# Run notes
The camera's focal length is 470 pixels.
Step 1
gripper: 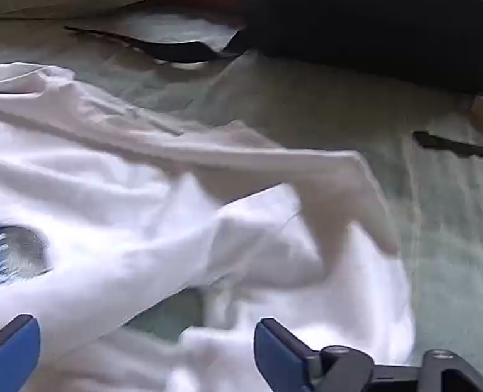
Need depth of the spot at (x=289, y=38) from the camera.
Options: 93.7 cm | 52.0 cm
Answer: 52.0 cm
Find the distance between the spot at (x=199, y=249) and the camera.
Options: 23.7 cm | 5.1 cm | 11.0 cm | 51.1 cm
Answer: 23.7 cm
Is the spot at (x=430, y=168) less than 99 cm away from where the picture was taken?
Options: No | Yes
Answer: Yes
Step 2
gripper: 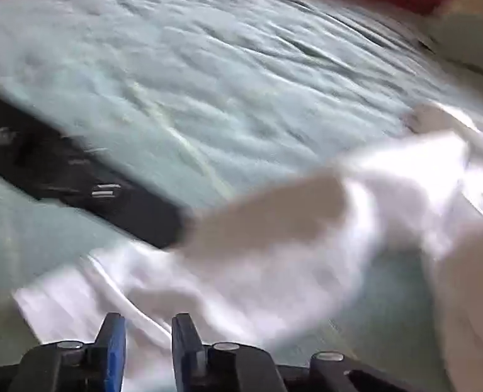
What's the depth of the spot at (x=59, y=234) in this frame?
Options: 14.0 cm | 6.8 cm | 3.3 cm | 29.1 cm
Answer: 29.1 cm
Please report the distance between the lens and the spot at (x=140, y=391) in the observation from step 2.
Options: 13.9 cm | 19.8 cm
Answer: 19.8 cm
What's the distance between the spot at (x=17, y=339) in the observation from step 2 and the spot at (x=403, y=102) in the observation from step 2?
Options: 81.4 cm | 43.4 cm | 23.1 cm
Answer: 43.4 cm
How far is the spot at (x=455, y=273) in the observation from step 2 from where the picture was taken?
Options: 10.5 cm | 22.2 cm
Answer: 22.2 cm
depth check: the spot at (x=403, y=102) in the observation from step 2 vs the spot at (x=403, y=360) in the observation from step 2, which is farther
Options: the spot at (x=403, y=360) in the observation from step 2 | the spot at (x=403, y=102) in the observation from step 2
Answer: the spot at (x=403, y=102) in the observation from step 2
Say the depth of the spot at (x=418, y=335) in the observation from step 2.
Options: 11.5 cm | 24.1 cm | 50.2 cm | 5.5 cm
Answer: 24.1 cm
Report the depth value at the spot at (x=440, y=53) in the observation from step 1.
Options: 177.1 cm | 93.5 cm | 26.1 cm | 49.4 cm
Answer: 49.4 cm
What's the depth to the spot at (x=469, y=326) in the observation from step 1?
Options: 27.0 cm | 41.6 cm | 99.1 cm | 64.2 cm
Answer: 27.0 cm
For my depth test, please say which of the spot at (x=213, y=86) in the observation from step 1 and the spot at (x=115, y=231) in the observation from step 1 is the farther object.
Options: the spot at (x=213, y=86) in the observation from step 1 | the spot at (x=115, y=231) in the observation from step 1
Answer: the spot at (x=213, y=86) in the observation from step 1
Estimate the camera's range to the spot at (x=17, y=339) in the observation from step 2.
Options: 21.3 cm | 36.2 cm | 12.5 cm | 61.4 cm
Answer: 21.3 cm
